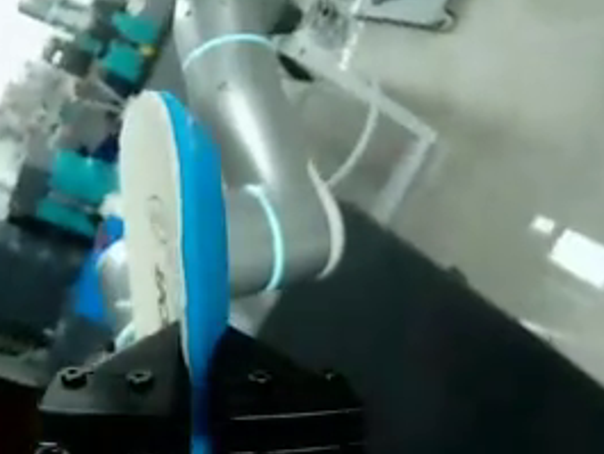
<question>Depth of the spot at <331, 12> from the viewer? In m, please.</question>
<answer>2.406 m</answer>
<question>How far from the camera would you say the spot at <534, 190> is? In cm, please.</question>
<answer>124.7 cm</answer>
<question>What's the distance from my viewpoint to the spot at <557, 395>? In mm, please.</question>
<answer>382 mm</answer>
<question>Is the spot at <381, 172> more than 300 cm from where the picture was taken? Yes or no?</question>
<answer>no</answer>
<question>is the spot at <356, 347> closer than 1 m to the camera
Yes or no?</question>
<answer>yes</answer>
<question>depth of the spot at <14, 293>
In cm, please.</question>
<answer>167.4 cm</answer>
